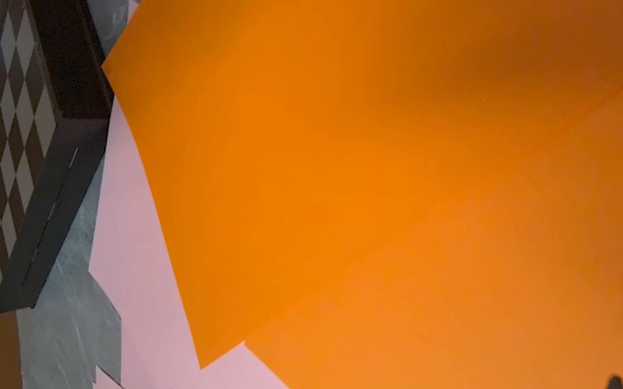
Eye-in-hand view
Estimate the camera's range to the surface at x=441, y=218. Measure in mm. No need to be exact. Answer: 154 mm.
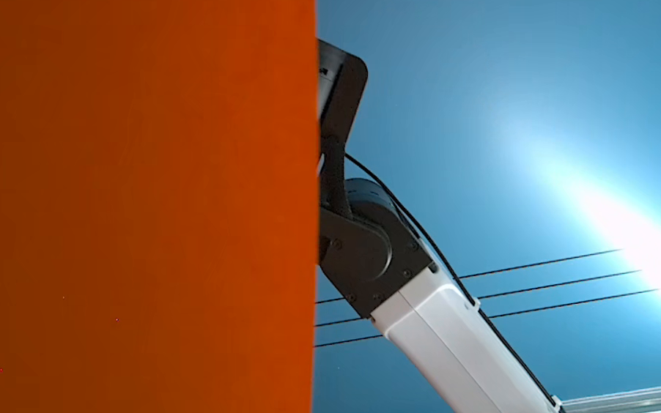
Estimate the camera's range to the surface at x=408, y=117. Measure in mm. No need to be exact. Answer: 567 mm.
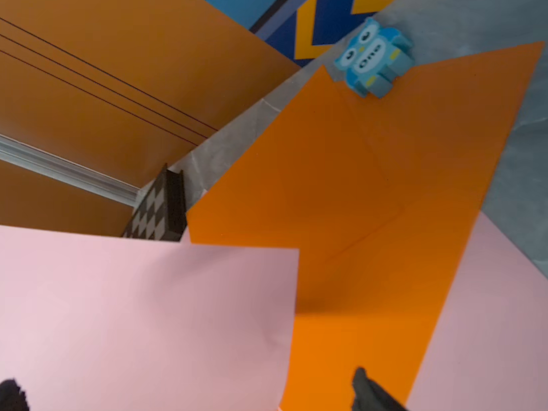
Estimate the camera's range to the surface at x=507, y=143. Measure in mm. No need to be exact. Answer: 257 mm.
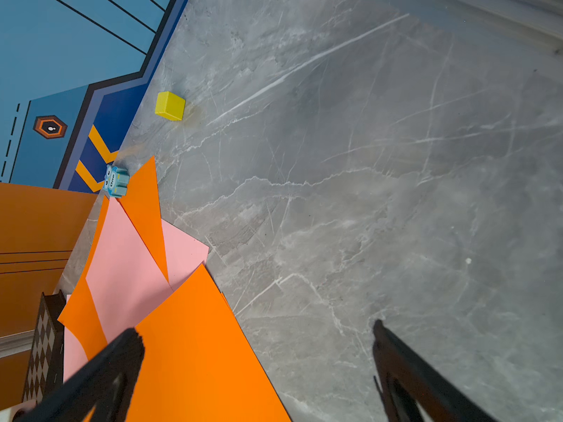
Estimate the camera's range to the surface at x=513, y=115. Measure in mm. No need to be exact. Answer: 161 mm.
